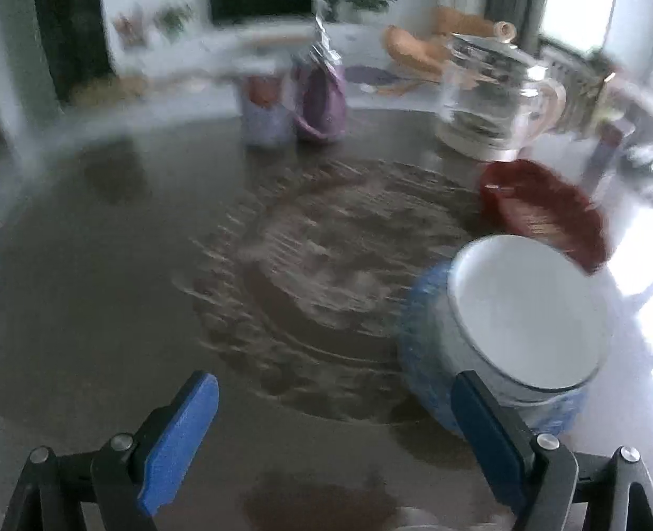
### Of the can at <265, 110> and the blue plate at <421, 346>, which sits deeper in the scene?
The can.

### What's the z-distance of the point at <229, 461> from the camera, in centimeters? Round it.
About 18 centimetres.

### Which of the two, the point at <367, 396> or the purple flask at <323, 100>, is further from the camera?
The purple flask at <323, 100>.

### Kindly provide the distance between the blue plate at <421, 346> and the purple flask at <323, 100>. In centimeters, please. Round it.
About 34 centimetres.

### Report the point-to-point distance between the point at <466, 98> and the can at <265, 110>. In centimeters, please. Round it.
About 28 centimetres.

